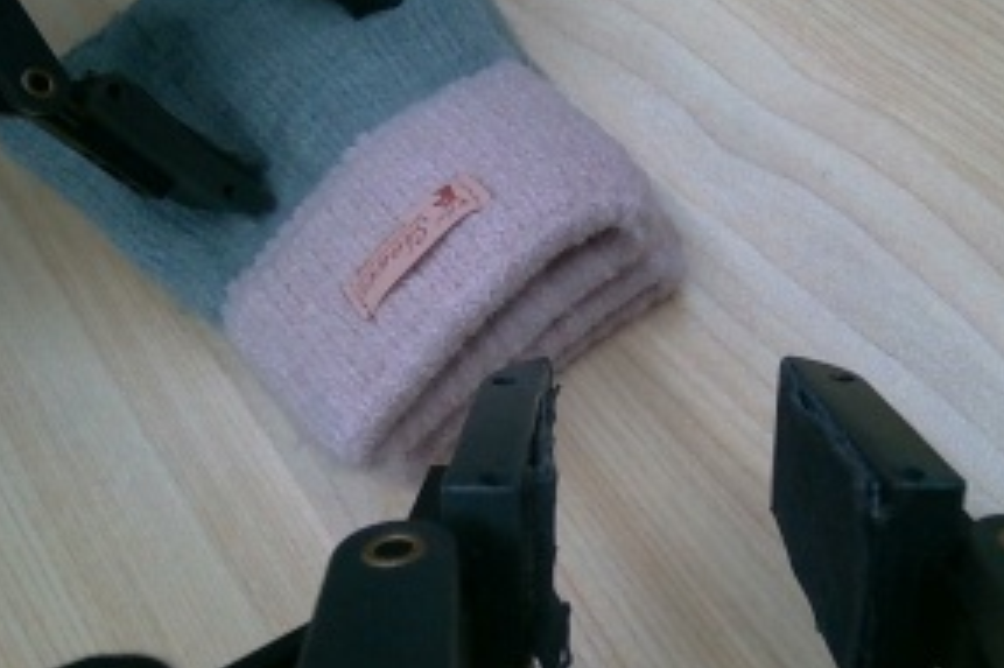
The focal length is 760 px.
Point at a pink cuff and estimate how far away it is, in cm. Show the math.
Pixel: (554, 264)
Opposite edges: (272, 386), (618, 143)
Size in the image = √((618 − 272)² + (386 − 143)²) = 423 px
Actual size ≈ 8.3 cm
Distance from the camera = focal length × actual size / size in the image = 760 × 8.3 / 423 = 14.9 cm
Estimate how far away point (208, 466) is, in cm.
17.0
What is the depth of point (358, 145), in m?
0.164
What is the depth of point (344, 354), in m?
0.141
